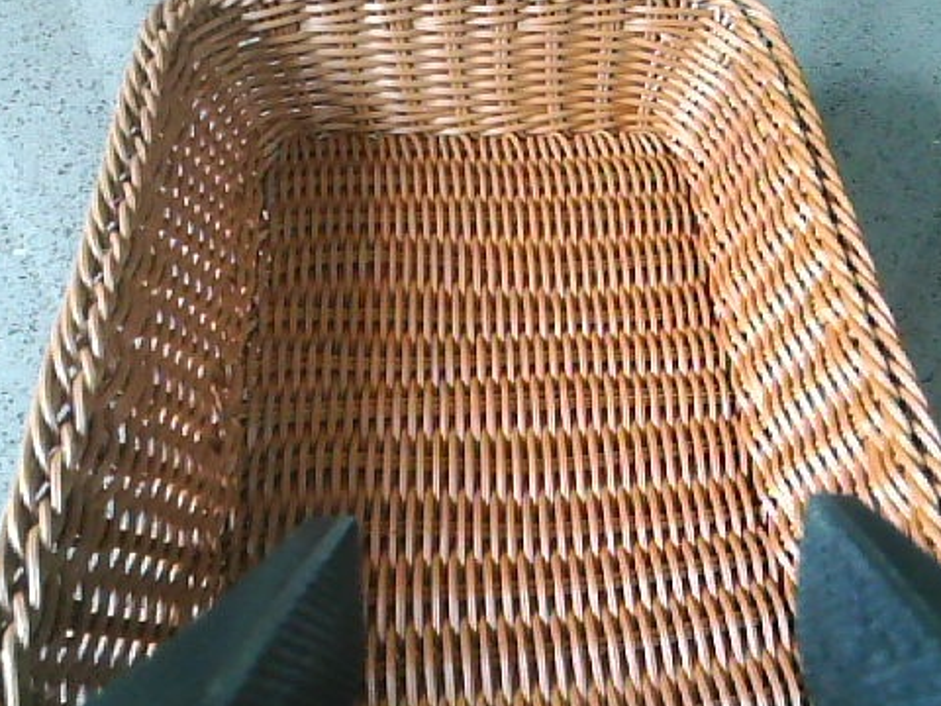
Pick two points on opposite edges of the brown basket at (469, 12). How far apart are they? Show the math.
Real span ~ 24.7 cm
Opposite edges: (34, 402), (926, 402)
Apparent span = 926 - 34 = 892 px
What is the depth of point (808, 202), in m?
0.332
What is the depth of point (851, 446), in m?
0.289
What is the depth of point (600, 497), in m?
0.316
